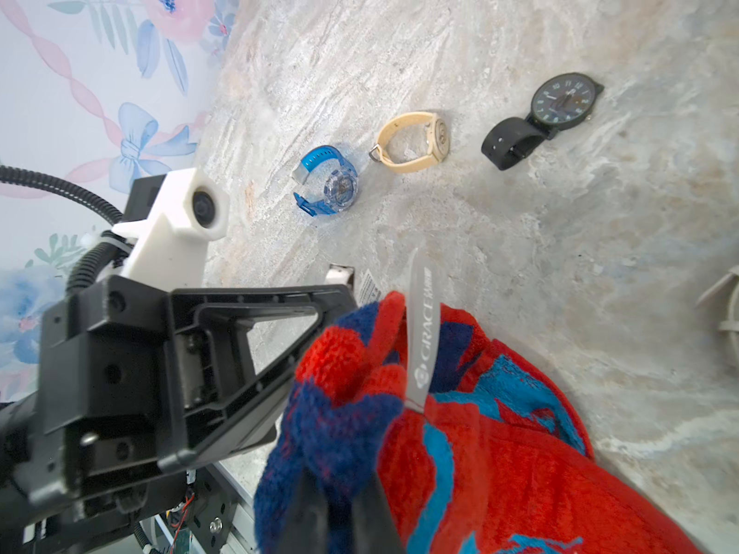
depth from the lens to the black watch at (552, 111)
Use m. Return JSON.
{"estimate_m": 0.239}
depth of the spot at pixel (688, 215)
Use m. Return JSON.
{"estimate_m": 0.199}
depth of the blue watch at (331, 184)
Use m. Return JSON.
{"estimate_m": 0.304}
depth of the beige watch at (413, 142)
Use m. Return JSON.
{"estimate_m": 0.307}
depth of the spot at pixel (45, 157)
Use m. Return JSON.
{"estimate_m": 0.434}
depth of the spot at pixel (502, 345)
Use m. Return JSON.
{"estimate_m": 0.228}
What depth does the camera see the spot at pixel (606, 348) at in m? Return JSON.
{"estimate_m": 0.206}
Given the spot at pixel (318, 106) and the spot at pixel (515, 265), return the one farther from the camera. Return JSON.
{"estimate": "spot at pixel (318, 106)"}
